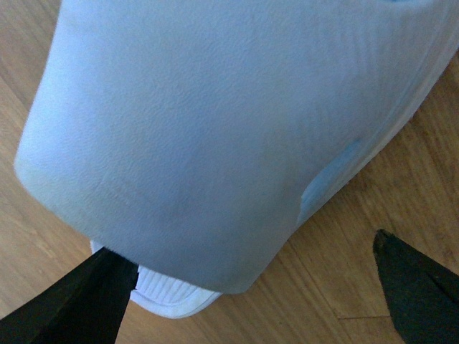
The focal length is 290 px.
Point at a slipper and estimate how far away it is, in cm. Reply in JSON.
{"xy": [215, 130], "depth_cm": 6.0}
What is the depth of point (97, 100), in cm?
6.1
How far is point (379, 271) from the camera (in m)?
0.093
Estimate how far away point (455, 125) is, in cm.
8.4
